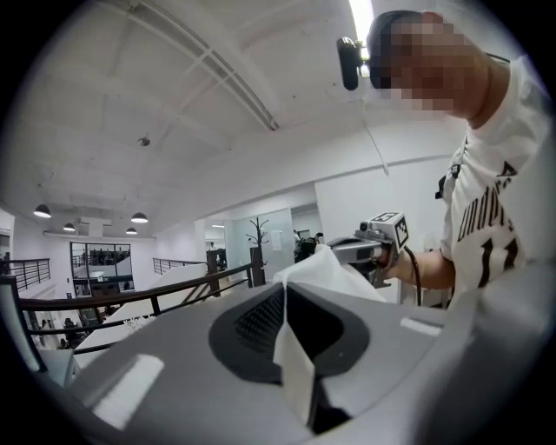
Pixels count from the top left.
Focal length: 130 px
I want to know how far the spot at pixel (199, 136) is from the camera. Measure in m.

1.93 meters

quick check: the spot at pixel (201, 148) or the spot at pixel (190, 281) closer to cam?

The spot at pixel (190, 281)

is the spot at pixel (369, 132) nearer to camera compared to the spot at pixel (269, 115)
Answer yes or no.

Yes

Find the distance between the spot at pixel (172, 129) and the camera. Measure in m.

1.69 meters

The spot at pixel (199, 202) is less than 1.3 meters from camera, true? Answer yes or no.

No

